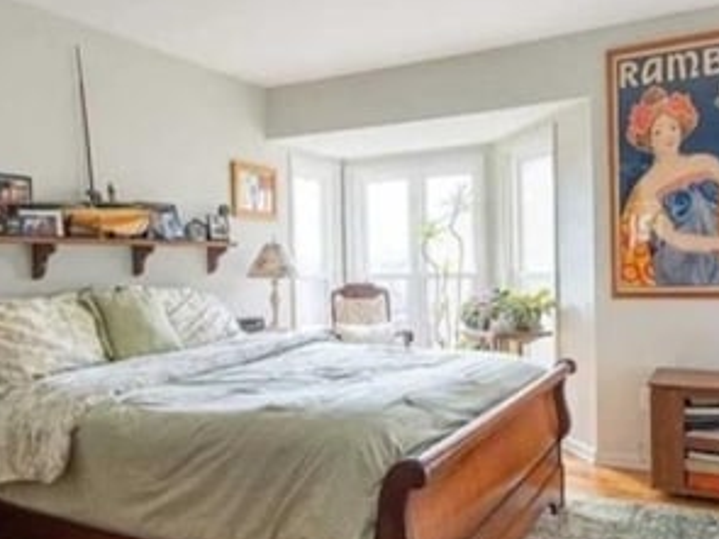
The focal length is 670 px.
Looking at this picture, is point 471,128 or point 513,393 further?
point 471,128

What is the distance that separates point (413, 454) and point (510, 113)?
2872 millimetres

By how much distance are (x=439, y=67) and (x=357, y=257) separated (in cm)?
193

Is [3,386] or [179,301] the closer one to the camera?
[3,386]

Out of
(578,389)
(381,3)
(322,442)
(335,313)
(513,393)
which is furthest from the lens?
(335,313)

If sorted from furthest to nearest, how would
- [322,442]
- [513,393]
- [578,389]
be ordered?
[578,389]
[513,393]
[322,442]

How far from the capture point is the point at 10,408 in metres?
2.48

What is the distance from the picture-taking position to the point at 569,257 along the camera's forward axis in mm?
3964

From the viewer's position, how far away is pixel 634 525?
282cm

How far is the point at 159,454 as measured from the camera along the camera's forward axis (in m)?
2.08

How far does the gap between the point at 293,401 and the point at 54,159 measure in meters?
2.19

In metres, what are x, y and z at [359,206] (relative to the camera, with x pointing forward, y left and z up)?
(5.66, -0.03, 0.52)

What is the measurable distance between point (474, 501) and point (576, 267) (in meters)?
2.16

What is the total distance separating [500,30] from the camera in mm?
3733

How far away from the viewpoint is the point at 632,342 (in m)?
3.60

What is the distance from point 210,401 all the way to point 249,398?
13 centimetres

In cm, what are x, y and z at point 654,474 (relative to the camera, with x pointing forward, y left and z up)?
(312, -145, -100)

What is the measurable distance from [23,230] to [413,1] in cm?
212

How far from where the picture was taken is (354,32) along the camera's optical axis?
3.78 meters

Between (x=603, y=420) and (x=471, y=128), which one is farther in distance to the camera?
(x=471, y=128)

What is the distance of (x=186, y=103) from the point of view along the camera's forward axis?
14.1ft

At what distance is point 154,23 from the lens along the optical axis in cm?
369

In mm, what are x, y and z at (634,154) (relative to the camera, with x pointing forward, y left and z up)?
(3560, -1518, 624)
